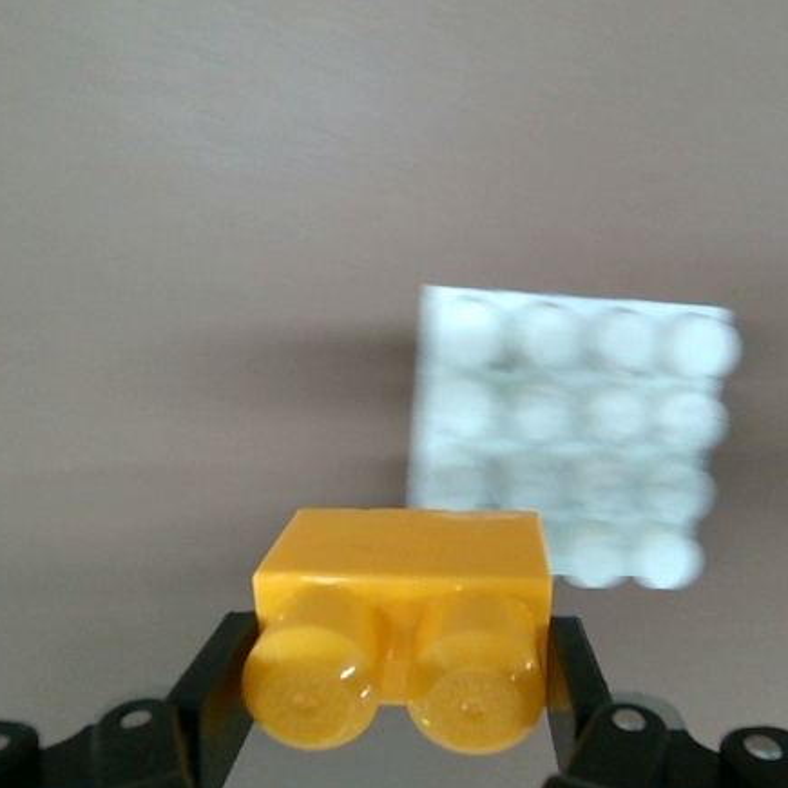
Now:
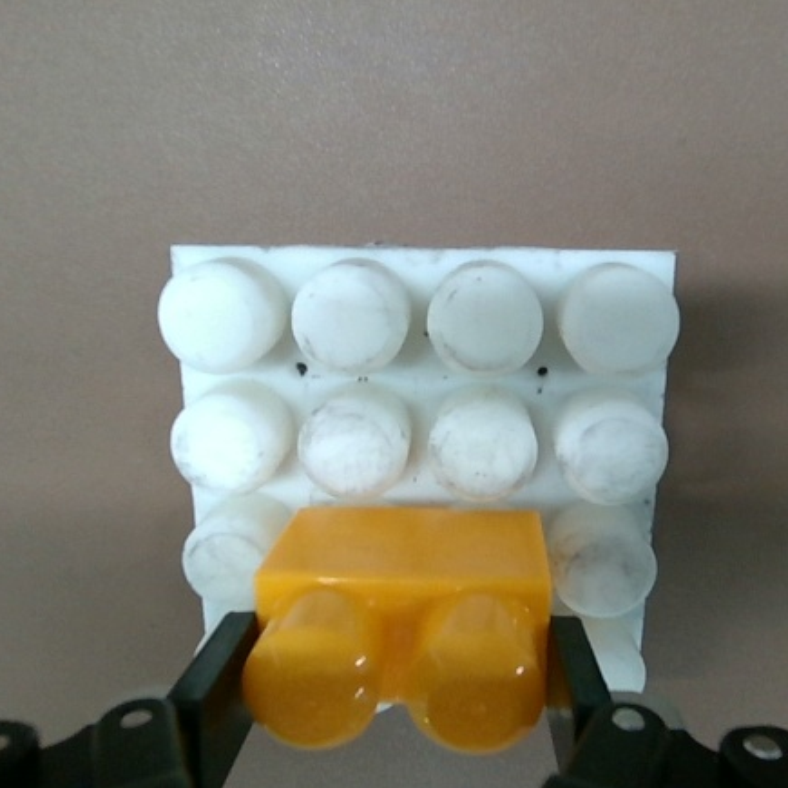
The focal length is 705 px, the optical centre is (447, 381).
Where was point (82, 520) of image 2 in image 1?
[324, 460]
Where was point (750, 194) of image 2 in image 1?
[759, 274]
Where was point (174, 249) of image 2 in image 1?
[420, 284]
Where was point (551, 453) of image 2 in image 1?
[639, 422]
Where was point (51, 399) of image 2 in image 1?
[317, 377]
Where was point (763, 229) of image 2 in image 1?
[764, 294]
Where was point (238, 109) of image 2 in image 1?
[470, 202]
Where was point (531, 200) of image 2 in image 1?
[636, 269]
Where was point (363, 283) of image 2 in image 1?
[548, 314]
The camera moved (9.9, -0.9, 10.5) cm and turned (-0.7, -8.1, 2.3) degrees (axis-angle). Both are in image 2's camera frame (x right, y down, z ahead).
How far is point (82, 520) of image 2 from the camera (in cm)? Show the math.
Same point in image 1: (324, 460)
Lens distortion: small
With the camera's turn undone = (324, 460) rotated by (0.7, 8.1, -2.3) degrees = (428, 453)
Parallax in x = 428 − 82 = 346 px
Pixels from centre = 428 − 447 = -19 px
Depth = (focal length × move right − pixels from centre × move ahead) / parallax = (705 × 9.9 − (-19) × 10.5) / 346 = (6979.5 − (-199.5)) / 346 = 7179 / 346 = 20.7 cm
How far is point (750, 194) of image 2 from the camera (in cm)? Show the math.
Same point in image 1: (759, 274)
Lens distortion: small
With the camera's turn undone = (759, 274) rotated by (0.7, 8.1, -2.3) degrees = (883, 241)
Parallax in x = 883 − 750 = 133 px
Pixels from centre = 883 − 447 = 436 px
Depth = (focal length × move right − pixels from centre × move ahead) / parallax = (705 × 9.9 − 436 × 10.5) / 133 = (6979.5 − 4578) / 133 = 2401.5 / 133 = 18.1 cm
